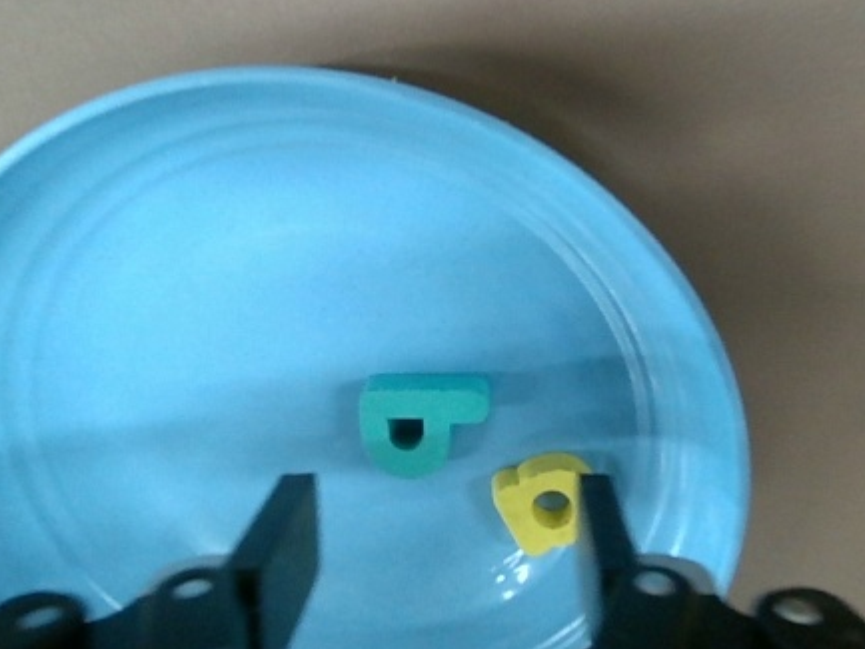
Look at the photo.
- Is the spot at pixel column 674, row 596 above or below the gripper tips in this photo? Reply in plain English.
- In the photo, the spot at pixel column 674, row 596 is below the gripper tips.
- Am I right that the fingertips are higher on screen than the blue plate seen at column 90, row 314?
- No.
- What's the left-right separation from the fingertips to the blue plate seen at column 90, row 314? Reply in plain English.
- To line the gripper up with the blue plate seen at column 90, row 314, it needs to move 8.6 cm to the left.
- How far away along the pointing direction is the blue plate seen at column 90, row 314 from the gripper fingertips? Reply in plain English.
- To be level with the blue plate seen at column 90, row 314, the gripper must still advance 2.2 cm.
